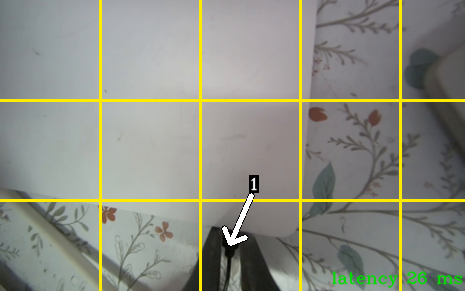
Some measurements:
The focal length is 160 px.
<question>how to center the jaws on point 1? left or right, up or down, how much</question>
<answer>Left: 0.1 cm and down: 0.3 cm</answer>
